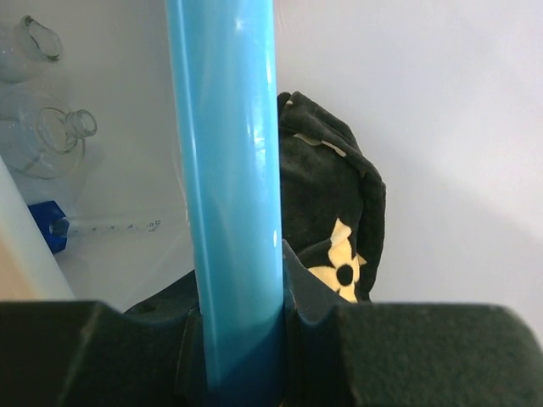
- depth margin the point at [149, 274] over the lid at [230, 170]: 34 centimetres
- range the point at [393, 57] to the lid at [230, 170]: 52 centimetres
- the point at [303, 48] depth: 51 centimetres
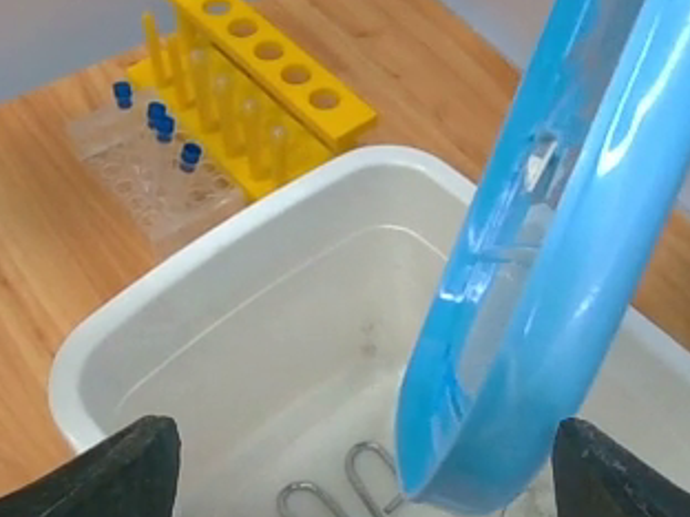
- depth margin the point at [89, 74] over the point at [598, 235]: 61 centimetres
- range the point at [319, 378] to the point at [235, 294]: 13 centimetres
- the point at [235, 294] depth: 45 centimetres
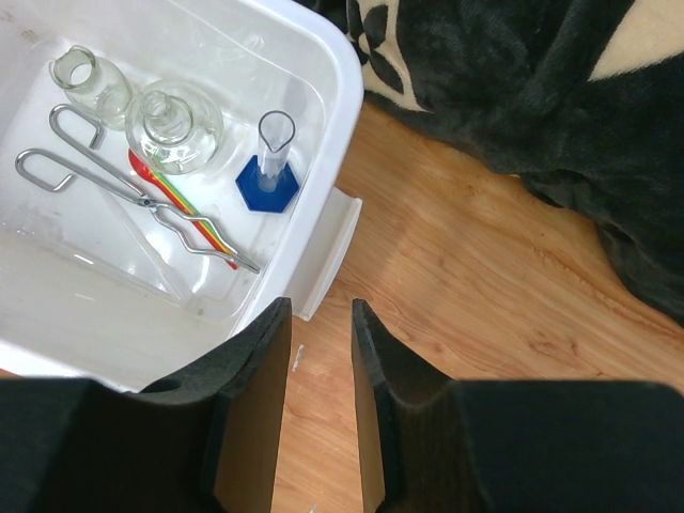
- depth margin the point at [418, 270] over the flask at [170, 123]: 9 centimetres
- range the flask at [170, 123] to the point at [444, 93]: 21 centimetres
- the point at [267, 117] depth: 22 centimetres
